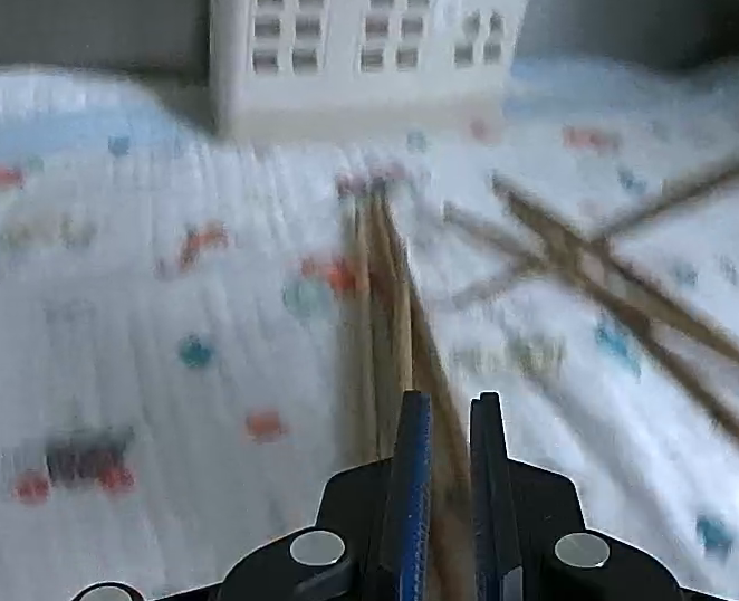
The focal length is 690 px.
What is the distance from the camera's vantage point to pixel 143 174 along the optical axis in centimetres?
35.7

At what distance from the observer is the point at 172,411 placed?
240 mm

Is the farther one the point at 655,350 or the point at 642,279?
the point at 642,279

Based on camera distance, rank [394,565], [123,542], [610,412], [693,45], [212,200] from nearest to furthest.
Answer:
1. [394,565]
2. [123,542]
3. [610,412]
4. [212,200]
5. [693,45]

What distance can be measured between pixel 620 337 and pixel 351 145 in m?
0.197

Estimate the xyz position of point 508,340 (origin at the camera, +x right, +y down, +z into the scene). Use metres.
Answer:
(0.057, 0.017, 0.281)

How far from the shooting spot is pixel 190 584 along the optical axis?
0.190 m

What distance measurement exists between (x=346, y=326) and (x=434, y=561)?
0.109m

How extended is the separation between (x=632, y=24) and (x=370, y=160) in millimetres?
312

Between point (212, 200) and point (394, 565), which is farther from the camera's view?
point (212, 200)

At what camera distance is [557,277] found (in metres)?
0.315

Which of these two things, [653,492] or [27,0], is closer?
[653,492]

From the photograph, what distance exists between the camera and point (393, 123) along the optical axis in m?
0.408

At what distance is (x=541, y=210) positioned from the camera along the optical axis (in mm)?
359

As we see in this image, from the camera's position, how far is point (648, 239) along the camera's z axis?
0.351 metres

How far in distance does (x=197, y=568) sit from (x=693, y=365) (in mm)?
216

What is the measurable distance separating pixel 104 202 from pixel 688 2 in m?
0.519

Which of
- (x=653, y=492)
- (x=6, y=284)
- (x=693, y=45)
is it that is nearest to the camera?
(x=653, y=492)

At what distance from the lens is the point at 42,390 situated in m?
0.239

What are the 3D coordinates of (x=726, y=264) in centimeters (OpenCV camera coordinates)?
(19.3, -1.7, 33.9)

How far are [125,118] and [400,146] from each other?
0.556 feet

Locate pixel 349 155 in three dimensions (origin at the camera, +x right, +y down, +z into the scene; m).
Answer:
(-0.012, -0.083, 0.390)

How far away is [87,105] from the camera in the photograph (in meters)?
0.388
